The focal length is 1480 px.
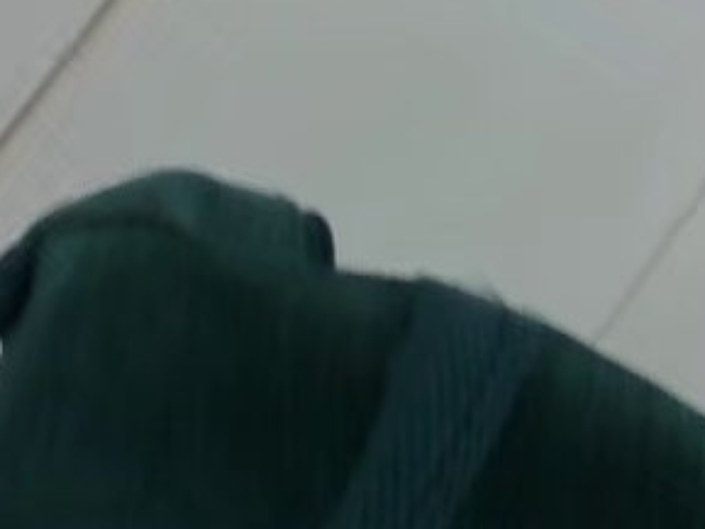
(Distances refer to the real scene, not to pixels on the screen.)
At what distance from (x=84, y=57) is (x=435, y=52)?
0.153 meters

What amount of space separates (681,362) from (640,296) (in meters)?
0.075

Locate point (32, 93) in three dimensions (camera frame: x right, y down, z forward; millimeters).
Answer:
(-98, -52, 455)

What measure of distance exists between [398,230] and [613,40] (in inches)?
5.04

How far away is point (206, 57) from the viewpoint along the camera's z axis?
49.0 centimetres

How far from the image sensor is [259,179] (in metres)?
0.531

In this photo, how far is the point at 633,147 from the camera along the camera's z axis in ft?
2.209

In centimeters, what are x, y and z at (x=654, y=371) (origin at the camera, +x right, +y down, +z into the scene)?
(15.8, 5.6, 78.2)

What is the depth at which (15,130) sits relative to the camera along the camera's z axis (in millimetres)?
457

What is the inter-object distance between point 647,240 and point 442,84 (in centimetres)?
19.1

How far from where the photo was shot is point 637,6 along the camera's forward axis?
62.8cm

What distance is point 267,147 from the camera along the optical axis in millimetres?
527

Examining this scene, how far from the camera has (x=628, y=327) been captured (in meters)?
0.743

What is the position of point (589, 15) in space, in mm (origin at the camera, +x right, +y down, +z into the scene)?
(98, -103, 609)

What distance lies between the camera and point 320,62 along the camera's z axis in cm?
52.4

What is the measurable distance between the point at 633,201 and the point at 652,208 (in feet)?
0.062

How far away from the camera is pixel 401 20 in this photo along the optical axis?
1.773 feet
